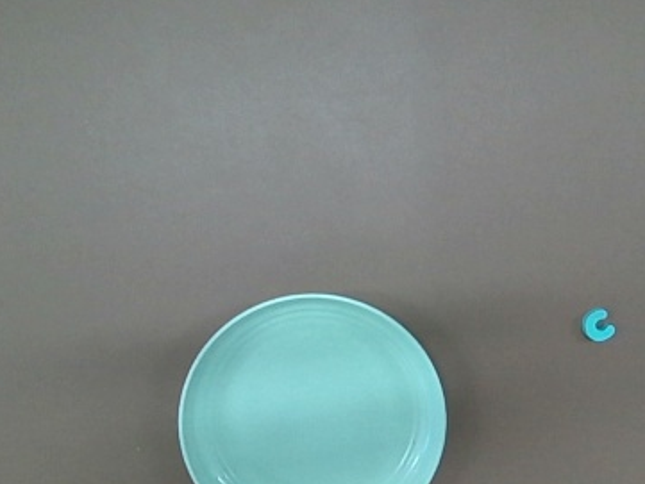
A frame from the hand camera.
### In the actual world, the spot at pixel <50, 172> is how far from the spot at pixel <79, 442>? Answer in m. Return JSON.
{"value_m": 0.204}

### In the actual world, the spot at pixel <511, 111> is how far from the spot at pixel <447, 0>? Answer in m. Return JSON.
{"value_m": 0.092}

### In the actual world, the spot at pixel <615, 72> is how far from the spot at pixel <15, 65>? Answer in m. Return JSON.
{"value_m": 0.436}

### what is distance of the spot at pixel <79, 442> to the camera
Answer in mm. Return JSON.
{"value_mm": 530}

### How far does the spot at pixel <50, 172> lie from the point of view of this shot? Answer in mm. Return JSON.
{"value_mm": 521}

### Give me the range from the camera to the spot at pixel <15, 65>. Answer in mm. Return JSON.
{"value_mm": 517}

